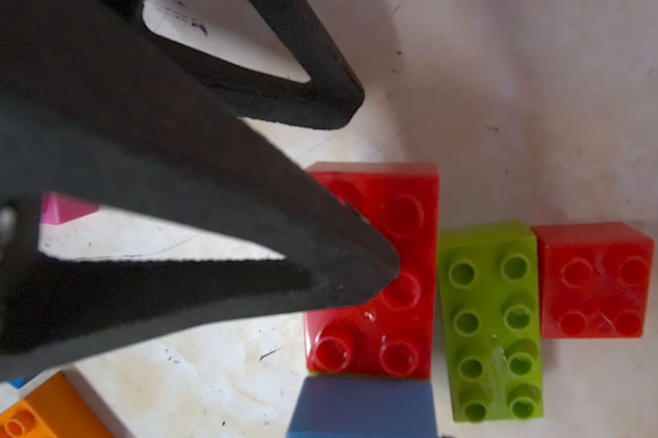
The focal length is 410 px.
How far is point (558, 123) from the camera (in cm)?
13.1
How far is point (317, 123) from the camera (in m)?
0.12
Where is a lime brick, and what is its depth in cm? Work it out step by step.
Location: (486, 264)
Opposite edges: (443, 324), (539, 318)
Apparent size = √((539 - 443)² + (324 - 318)²) = 96 px
True size ≈ 2.9 cm
Distance = focal length · true size / apparent size = 410 · 2.9 / 96 = 12.4 cm
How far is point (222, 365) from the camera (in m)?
0.17
